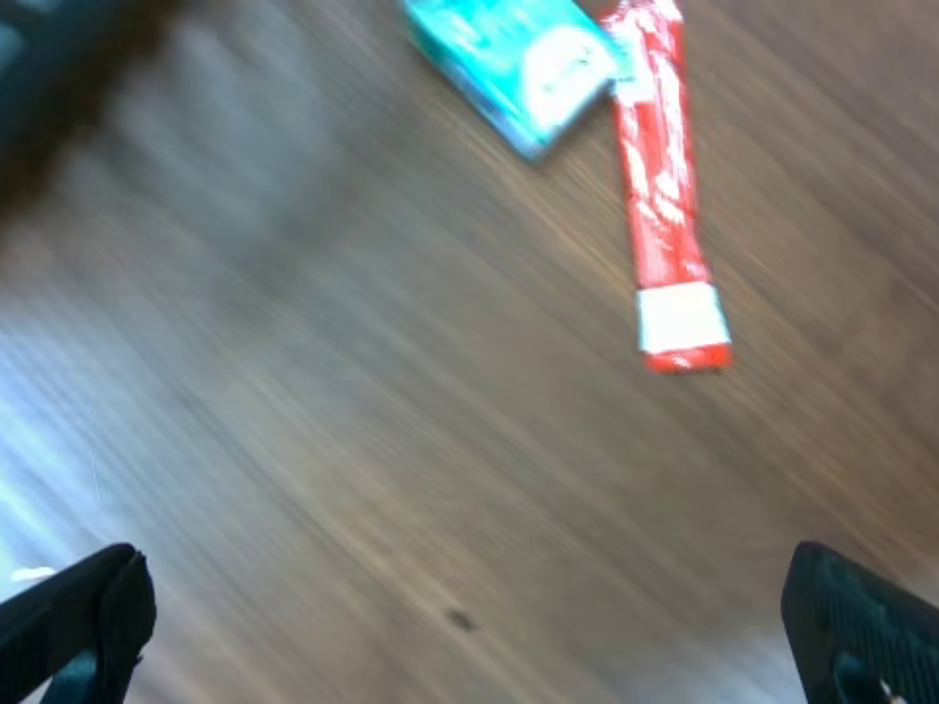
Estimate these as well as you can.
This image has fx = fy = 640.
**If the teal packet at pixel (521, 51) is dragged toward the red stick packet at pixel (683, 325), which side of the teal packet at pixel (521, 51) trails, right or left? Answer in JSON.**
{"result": "left"}

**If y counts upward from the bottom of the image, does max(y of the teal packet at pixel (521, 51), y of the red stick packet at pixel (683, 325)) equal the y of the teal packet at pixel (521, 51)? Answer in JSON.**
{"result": "yes"}

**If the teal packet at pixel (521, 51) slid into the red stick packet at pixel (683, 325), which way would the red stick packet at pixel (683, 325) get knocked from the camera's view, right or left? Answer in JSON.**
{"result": "right"}

